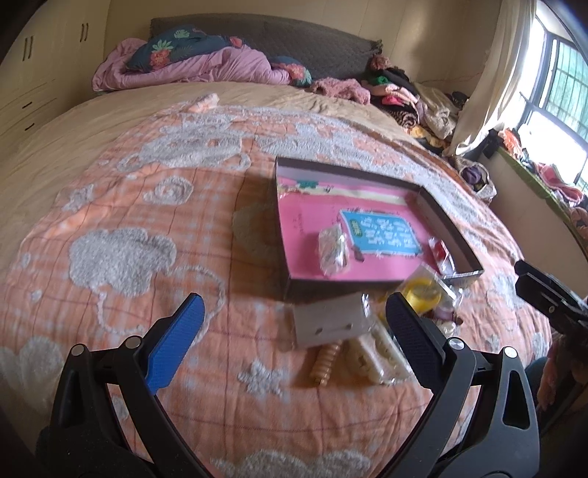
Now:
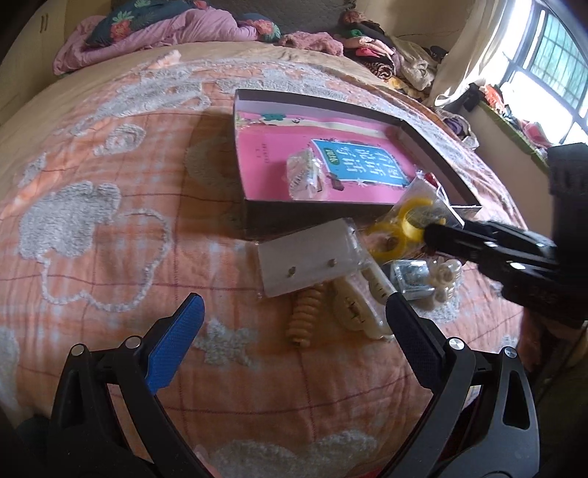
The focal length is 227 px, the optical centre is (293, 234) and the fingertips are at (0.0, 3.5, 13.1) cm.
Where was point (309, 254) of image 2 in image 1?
[332, 318]
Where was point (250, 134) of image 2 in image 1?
[288, 202]
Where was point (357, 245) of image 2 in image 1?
[369, 314]
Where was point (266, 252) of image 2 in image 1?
[299, 314]
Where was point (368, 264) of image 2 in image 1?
[377, 328]
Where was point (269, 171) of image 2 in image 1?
[304, 243]
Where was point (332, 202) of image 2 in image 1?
[353, 280]
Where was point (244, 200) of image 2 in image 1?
[289, 278]
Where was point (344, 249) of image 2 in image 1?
[359, 317]
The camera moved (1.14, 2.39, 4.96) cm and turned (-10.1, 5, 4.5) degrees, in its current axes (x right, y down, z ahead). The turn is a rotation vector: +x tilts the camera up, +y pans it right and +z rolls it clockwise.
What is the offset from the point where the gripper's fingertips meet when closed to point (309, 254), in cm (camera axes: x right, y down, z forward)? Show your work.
Same point in image 1: (332, 318)
Lens distortion: too large to triangulate
Estimated depth ≈ 14.4 cm
Right of the camera = (x − centre x) × depth / focal length = (309 − 293) × 14.4 / 227 = 1.0 cm
Down from the camera = (y − centre y) × depth / focal length = (254 − 234) × 14.4 / 227 = 1.3 cm
Offset = (right, down, depth) − fingertips = (1.0, 1.3, 14.4) − (0.0, 3.5, 13.1) = (1.0, -2.2, 1.3) cm
Between the fingers? no
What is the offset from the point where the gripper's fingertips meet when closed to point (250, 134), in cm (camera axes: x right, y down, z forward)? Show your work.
Same point in image 1: (288, 202)
Lens distortion: too large to triangulate
Estimated depth ≈ 25.0 cm
Right of the camera ≈ -5.1 cm
Down from the camera ≈ -12.0 cm
Offset = (right, down, depth) − fingertips = (-5.1, -12.0, 25.0) − (0.0, 3.5, 13.1) = (-5.1, -15.5, 11.9) cm
Between the fingers? no
